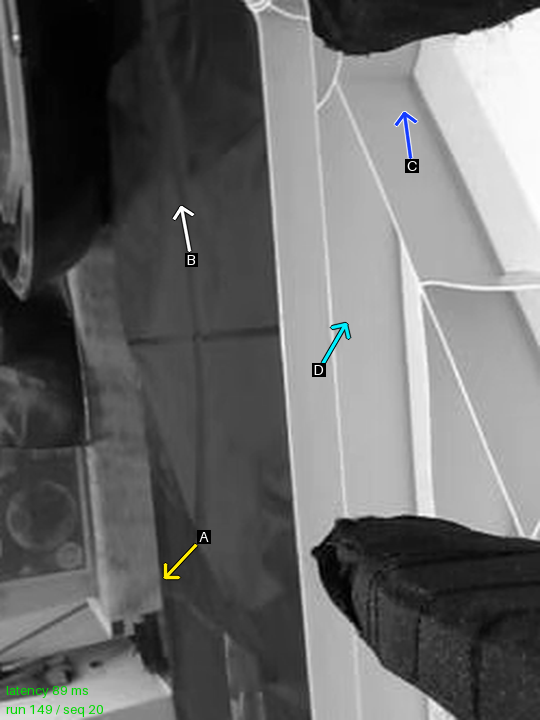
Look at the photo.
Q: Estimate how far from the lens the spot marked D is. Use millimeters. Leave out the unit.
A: 384
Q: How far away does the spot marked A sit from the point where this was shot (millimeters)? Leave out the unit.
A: 848
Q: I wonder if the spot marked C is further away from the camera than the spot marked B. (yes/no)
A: no
